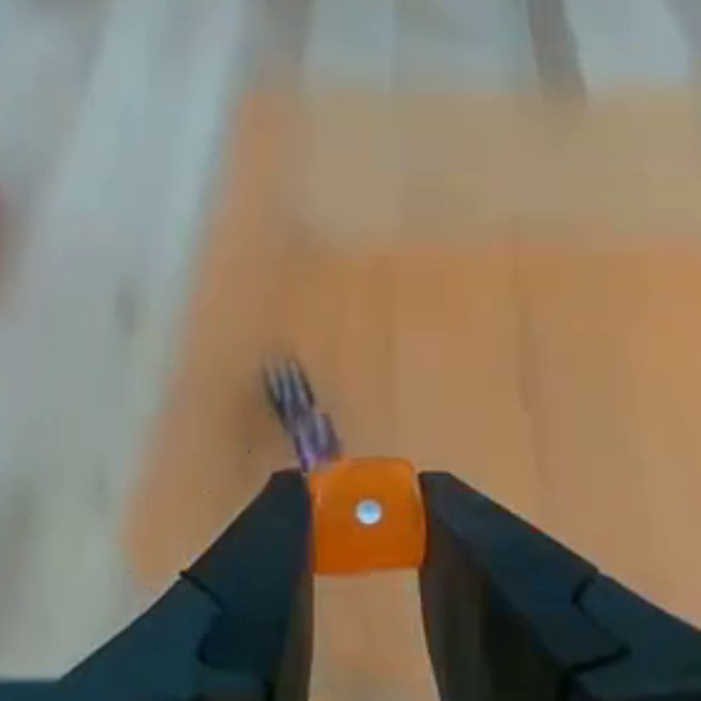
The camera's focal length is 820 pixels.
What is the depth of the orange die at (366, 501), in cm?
10.0
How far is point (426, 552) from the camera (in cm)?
9.2
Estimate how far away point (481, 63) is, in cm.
39.1
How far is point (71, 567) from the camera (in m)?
0.250
